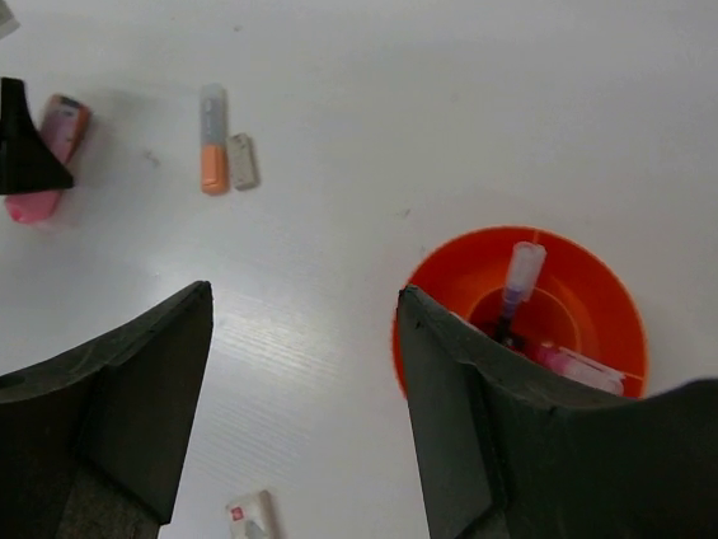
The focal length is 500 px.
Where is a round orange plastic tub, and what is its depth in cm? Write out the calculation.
Position in the image: (592, 309)
Edges: (526, 336), (570, 241)
Size in pixels = √((570 − 526)² + (336 − 241)²) = 105 px
Physical size ≈ 6.6 cm
Depth = focal length × physical size / size in pixels = 500 × 6.6 / 105 = 31.4 cm
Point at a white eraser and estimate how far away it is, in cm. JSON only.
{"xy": [239, 145], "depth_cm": 47.8}
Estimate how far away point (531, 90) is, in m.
0.45
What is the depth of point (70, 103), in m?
0.52
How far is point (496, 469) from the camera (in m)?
0.07
